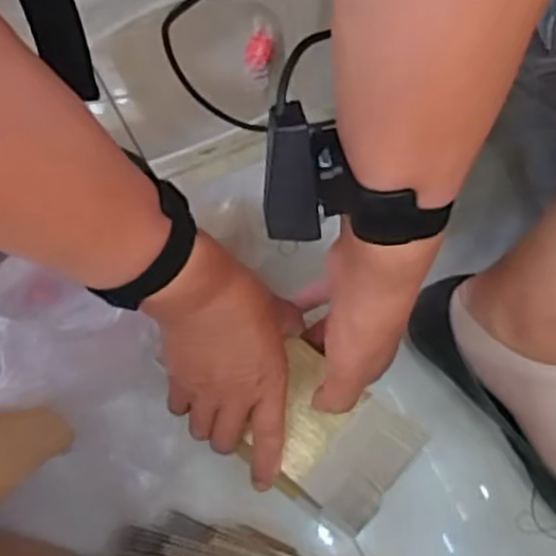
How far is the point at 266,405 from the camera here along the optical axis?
49.5cm

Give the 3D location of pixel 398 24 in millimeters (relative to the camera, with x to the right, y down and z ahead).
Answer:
(48, -101, 295)

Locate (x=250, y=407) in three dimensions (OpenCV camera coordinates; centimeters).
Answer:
(-1.8, 8.8, 49.8)

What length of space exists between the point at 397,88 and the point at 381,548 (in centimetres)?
40.0

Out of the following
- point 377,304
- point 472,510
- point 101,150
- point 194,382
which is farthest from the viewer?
point 472,510

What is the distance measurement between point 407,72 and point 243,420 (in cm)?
28.1

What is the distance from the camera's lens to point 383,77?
0.313m

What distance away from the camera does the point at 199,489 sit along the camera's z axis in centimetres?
59.4

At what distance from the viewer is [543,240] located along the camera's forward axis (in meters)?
0.461

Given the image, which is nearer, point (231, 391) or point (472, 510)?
point (231, 391)

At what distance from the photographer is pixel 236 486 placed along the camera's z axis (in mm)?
600

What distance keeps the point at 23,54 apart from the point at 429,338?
0.367m

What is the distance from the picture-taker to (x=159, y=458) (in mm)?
577

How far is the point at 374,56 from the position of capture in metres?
0.311

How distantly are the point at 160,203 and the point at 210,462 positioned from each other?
0.286m

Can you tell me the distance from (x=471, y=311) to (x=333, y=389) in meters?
0.135

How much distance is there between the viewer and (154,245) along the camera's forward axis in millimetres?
385

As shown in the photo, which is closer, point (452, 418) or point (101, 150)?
point (101, 150)

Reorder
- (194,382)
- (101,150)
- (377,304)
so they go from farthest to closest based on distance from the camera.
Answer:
(194,382), (377,304), (101,150)

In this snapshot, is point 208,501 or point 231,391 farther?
point 208,501

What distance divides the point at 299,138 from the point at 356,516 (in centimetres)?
27.0

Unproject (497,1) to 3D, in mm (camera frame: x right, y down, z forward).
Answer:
(81, -101, 272)

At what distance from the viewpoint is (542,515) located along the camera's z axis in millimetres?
568
